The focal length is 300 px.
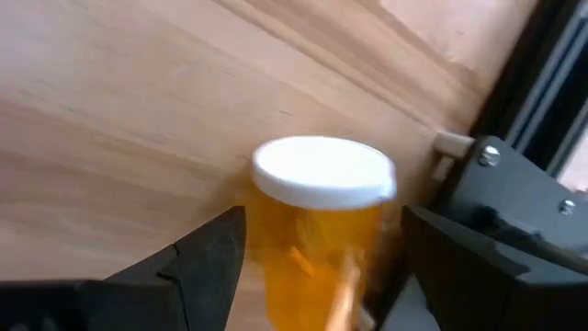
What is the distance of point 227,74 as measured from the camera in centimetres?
10.1

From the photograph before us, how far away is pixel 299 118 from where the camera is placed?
118mm

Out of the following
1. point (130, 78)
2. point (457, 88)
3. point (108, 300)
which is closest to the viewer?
point (108, 300)

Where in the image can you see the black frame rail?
(512,92)

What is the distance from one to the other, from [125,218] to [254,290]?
0.063 m

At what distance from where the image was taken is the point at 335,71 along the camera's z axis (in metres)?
0.119

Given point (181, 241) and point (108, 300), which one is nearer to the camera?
point (108, 300)

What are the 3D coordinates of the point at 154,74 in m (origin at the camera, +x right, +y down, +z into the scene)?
(-0.046, -0.028, 0.092)

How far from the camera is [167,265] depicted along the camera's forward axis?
0.063 m

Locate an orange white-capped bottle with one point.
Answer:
(320, 229)

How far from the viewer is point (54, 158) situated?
0.286 feet

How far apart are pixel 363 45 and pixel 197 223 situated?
0.096m

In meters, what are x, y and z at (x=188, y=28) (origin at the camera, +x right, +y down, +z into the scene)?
(-0.035, -0.043, 0.092)

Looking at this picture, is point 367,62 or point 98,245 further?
point 367,62

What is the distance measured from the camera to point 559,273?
0.189ft

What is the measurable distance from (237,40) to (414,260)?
0.304 ft

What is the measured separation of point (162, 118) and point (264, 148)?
36 millimetres

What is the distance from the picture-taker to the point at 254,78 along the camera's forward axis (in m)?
0.106

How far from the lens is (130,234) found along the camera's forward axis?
103 millimetres
